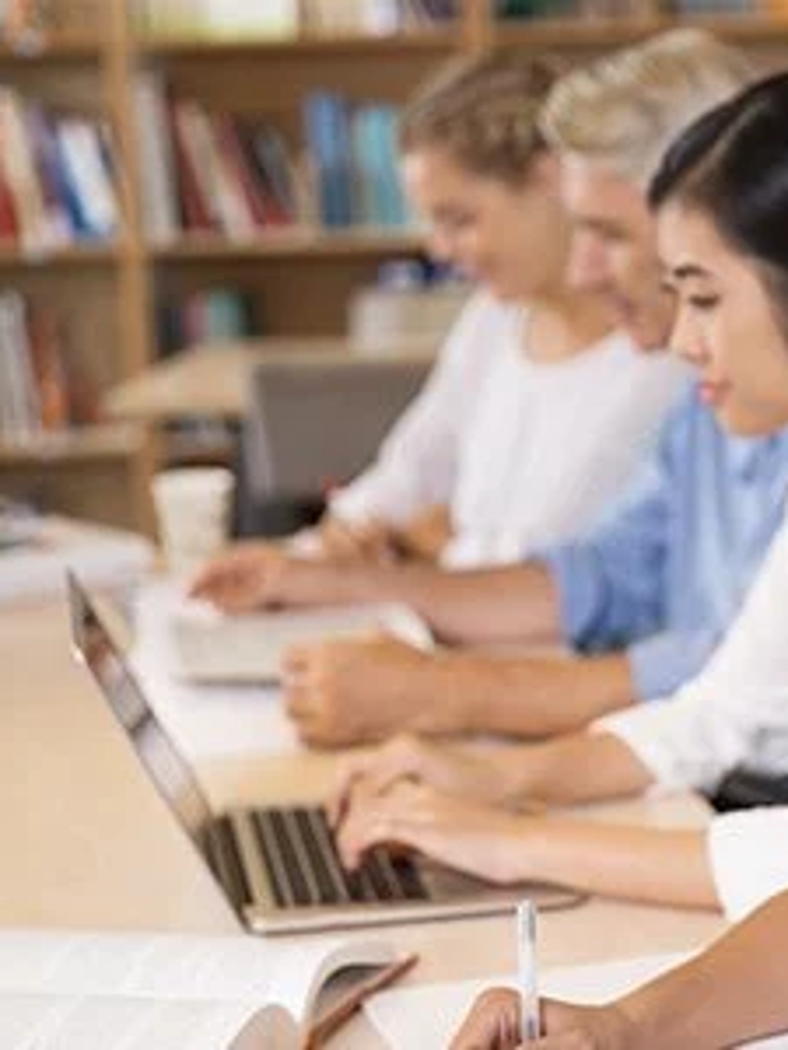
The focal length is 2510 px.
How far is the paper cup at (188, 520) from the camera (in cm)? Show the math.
Opposite edges: (189, 467), (189, 574)
Real size ≈ 12.1 cm
Apparent size = 574 - 467 = 107 px
Distance from the camera = focal length · real size / apparent size = 2510 · 12.1 / 107 = 283.8 cm
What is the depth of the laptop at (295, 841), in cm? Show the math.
Opposite edges: (66, 574), (583, 900)
Real size ≈ 40.7 cm
Apparent size = √((583 - 66)² + (900 - 574)²) = 611 px
Distance from the camera = focal length · real size / apparent size = 2510 · 40.7 / 611 = 167.2 cm
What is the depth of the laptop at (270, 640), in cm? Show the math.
Opposite edges: (172, 645), (433, 644)
Real size ≈ 25.7 cm
Apparent size = √((433 - 172)² + (645 - 644)²) = 261 px
Distance from the camera = focal length · real size / apparent size = 2510 · 25.7 / 261 = 247.2 cm
